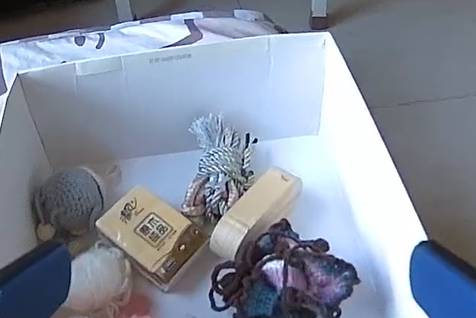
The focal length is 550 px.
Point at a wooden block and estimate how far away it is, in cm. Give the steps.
Location: (255, 213)
Edges: (219, 256), (292, 174)
Span in the image = √((292 − 219)² + (256 − 174)²) = 110 px
True span ≈ 8.5 cm
Depth = focal length × true span / span in the image = 550 × 8.5 / 110 = 42.5 cm
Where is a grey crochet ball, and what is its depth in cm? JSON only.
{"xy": [71, 197], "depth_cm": 40.3}
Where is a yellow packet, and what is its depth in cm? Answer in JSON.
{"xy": [148, 234], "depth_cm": 39.5}
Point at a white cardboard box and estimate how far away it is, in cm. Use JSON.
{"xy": [150, 71], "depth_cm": 43.6}
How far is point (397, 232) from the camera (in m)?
0.33
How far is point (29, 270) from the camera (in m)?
0.11
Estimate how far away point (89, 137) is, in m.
0.47
